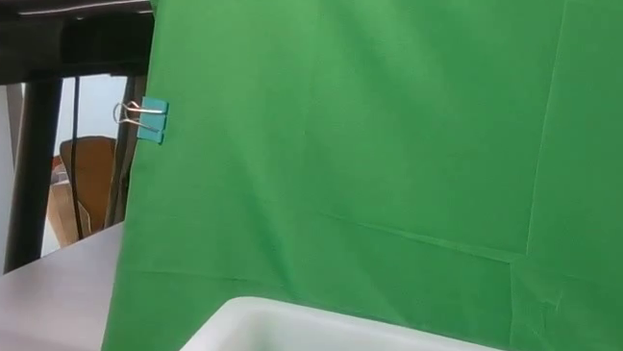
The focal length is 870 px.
the spot at pixel <560, 327> depth: 615 mm
which nearer the spot at pixel <118, 52> or the spot at pixel <174, 320>: the spot at pixel <174, 320>
depth of the spot at pixel <289, 213>: 641 mm
range to the spot at pixel <527, 75>: 595 mm
camera depth of the spot at pixel <426, 65>: 608 mm
the spot at pixel <484, 150> depth value: 608 mm
